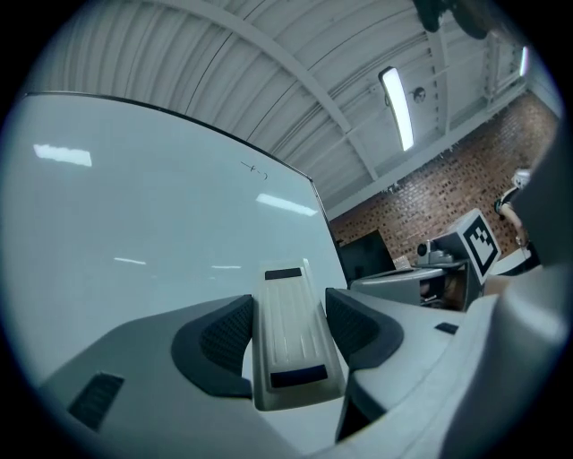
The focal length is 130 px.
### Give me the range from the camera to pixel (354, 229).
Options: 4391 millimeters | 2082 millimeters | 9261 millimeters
2082 millimeters

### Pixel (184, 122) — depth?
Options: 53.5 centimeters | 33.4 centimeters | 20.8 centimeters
20.8 centimeters

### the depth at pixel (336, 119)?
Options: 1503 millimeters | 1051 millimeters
1051 millimeters

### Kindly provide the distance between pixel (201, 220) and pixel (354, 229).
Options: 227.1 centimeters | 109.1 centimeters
227.1 centimeters

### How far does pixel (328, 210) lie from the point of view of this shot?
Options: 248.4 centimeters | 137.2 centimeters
248.4 centimeters

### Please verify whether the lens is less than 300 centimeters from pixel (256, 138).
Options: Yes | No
Yes

